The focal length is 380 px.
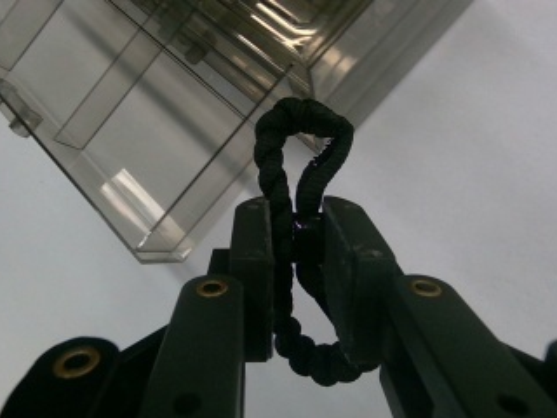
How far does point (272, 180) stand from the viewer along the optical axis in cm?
9.2

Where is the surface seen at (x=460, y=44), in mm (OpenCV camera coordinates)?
(105, -95, 221)

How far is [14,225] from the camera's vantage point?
0.261m

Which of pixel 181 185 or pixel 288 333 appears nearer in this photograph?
pixel 288 333

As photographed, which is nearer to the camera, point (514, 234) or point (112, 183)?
point (514, 234)

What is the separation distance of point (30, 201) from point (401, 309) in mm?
278

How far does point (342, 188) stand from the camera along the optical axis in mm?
220

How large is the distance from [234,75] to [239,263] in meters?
0.197

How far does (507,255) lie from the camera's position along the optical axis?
19.8 centimetres

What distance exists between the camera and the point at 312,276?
0.098m

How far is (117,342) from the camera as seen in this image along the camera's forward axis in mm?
232

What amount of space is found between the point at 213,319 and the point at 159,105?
22.2cm

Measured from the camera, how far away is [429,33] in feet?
0.674

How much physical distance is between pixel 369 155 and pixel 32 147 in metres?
0.238

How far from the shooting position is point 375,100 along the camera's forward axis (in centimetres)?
21.0

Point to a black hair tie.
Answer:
[305, 148]

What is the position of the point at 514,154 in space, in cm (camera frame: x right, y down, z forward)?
(12.6, -2.9, 20.5)

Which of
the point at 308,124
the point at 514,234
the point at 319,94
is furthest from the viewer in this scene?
the point at 514,234
